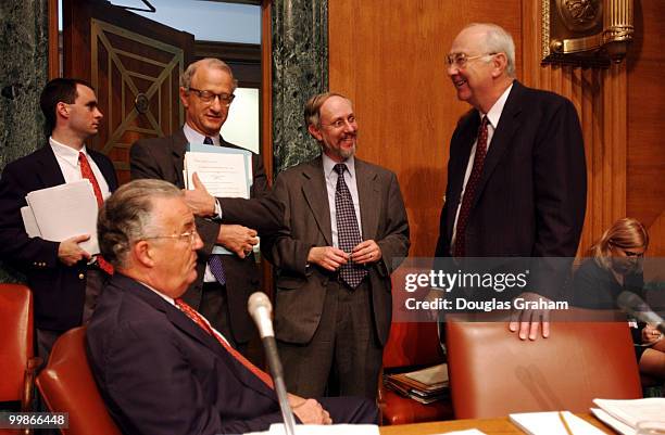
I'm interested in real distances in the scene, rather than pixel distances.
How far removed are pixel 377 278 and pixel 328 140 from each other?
67cm

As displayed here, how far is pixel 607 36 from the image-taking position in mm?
3854

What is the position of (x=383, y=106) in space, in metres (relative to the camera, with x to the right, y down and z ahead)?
(0.30, -0.66, 3.98)

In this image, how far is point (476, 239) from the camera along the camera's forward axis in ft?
8.11

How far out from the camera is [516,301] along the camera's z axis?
2.17 m

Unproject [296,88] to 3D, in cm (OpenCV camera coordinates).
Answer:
(-20, -73, 377)

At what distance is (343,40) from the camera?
3896 mm

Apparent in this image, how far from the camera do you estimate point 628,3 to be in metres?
3.77

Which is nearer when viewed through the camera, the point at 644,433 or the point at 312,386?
the point at 644,433

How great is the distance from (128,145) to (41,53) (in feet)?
2.85

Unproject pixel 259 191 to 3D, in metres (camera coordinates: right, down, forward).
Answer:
(-0.31, -0.11, 2.86)

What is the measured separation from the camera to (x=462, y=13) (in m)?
4.12

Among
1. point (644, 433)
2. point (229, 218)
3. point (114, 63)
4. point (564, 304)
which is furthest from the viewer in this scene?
point (114, 63)

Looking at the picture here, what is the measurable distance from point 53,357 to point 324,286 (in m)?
1.49

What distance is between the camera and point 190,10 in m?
6.87

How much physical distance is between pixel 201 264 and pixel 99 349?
1124mm

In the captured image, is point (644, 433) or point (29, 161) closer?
point (644, 433)

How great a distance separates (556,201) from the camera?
7.64 ft

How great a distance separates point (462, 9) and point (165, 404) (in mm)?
3361

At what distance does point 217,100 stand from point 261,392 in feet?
4.64

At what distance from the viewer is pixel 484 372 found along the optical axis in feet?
6.15

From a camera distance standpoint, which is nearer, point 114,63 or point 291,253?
point 291,253

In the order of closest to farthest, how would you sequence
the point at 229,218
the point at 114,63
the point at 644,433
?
1. the point at 644,433
2. the point at 229,218
3. the point at 114,63
